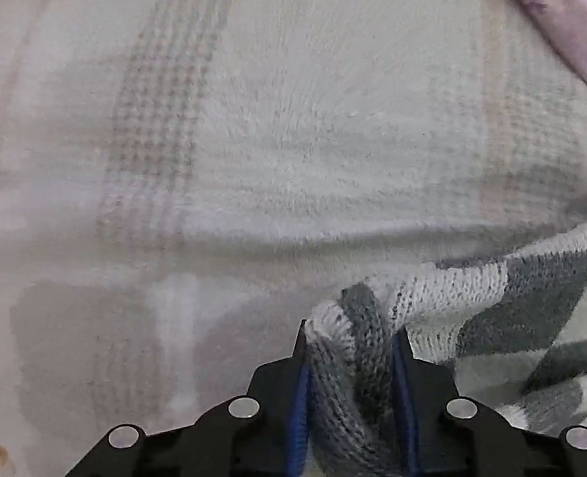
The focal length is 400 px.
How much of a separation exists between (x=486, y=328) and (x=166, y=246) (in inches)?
6.37

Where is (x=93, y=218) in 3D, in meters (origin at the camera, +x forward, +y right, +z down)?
(0.208, -0.117, -0.011)

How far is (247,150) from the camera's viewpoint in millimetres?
208

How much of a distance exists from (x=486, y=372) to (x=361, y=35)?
7.69 inches

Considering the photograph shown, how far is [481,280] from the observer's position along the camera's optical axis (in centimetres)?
14.0

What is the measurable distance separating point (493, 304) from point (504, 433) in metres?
0.091

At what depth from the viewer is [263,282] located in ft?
0.649

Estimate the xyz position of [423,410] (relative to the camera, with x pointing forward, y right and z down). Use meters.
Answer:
(0.075, 0.027, 0.037)

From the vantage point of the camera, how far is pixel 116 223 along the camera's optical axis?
208mm

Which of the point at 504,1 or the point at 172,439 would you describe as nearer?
the point at 172,439

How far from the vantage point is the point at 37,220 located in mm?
209

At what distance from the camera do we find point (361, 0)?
0.689 feet

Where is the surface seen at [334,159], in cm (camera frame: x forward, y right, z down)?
(20.7, 2.1, -4.2)

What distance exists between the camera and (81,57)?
0.696 feet

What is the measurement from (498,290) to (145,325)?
0.174 meters

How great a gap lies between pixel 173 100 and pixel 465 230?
17.7cm

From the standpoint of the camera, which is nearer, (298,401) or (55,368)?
(298,401)

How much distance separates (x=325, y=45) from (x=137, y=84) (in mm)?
113

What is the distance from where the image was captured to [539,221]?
0.197 m

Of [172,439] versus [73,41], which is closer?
[172,439]

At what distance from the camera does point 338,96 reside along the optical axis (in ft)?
0.683
